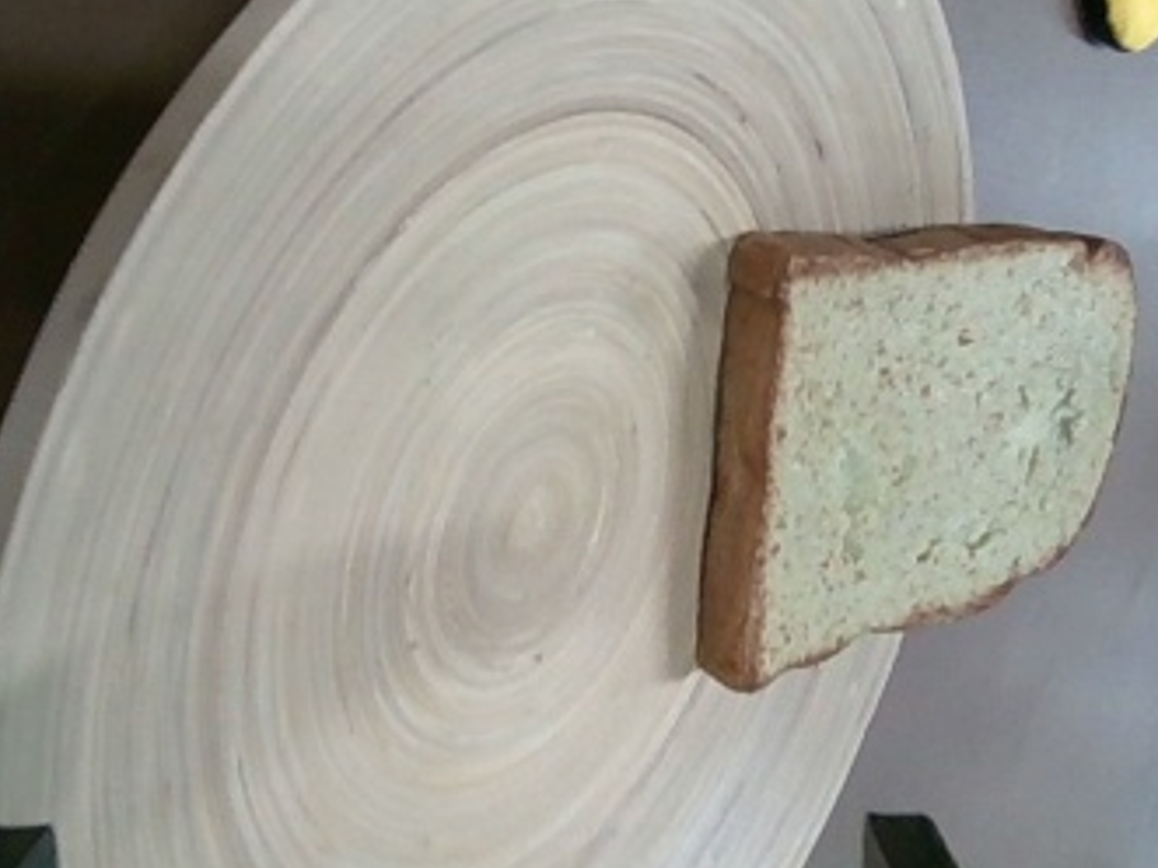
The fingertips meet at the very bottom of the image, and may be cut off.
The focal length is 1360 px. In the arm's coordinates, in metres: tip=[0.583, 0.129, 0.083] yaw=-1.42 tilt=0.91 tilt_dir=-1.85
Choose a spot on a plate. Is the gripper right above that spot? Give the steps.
Plate: at (369, 530)
Going straight down, the gripper lands at: (157, 642)
Gap right in the image ≈ 0.055 m
Gap up in the image ≈ -0.012 m, ignoring height (the point only appears above the landing spot because of the viewpoint)
Image right, in the arm's axes = (cos(yaw), sin(yaw)) = (cos(-1.42), sin(-1.42)) = (0.150, -0.989)
Image up, in the arm's axes = (-sin(yaw), cos(yaw)) = (0.989, 0.150)
Move = gap right × image right + gap up × image up = 0.055 × (0.150, -0.989) + (-0.012) × (0.989, 0.150) = (-0.004, -0.056) m
Goal = tip + move = (0.583, 0.129) + (-0.004, -0.056) = (0.579, 0.073) m
Length of the move = √((-0.004)² + (-0.056)²) = 0.056 m
Lined up (within 0.02 m)? 0.056 ≥ 0.02, so no
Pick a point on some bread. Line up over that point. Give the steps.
Bread: at (928, 442)
Going straight down, the gripper lands at: (157, 642)
Gap right in the image ≈ 0.214 m
Gap up in the image ≈ -0.050 m, ignoring height (the point only appears above the landing spot because of the viewpoint)
Image right, in the arm's axes = (cos(yaw), sin(yaw)) = (cos(-1.42), sin(-1.42)) = (0.150, -0.989)
Image up, in the arm's axes = (-sin(yaw), cos(yaw)) = (0.989, 0.150)
Move = gap right × image right + gap up × image up = 0.214 × (0.150, -0.989) + (-0.050) × (0.989, 0.150) = (-0.017, -0.219) m
Goal = tip + move = (0.583, 0.129) + (-0.017, -0.219) = (0.566, -0.090) m
Length of the move = √((-0.017)² + (-0.219)²) = 0.220 m
Already lined up (within 0.02 m)? 0.220 ≥ 0.02, so no
